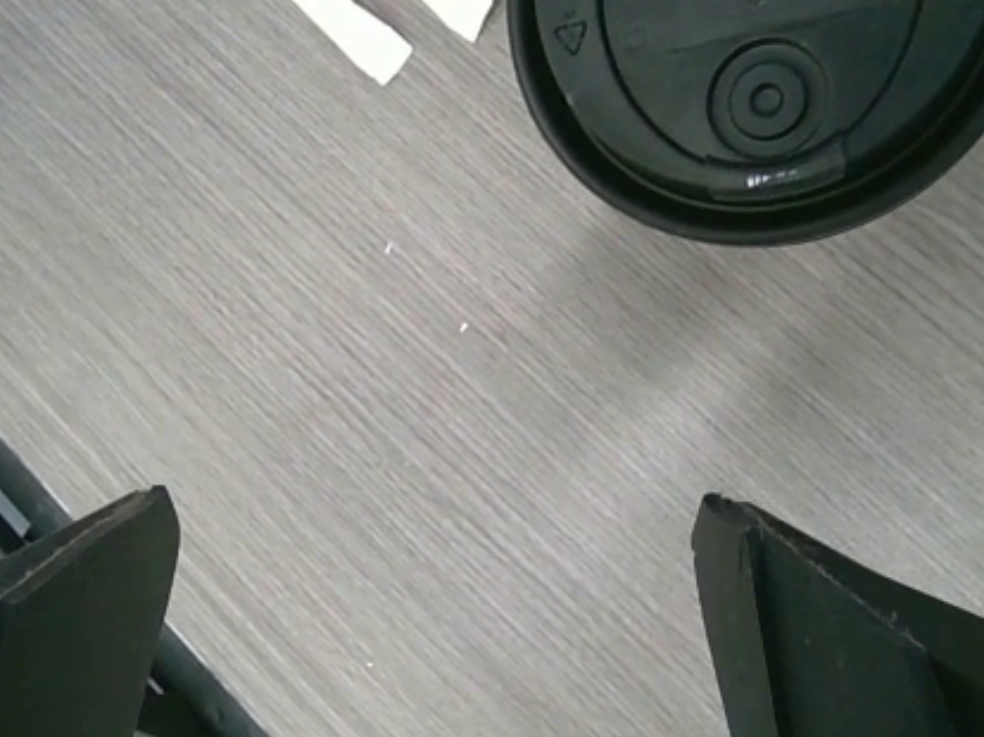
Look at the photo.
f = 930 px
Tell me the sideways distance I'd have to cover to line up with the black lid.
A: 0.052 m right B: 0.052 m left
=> A
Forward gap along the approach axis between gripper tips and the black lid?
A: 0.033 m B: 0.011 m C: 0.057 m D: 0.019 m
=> C
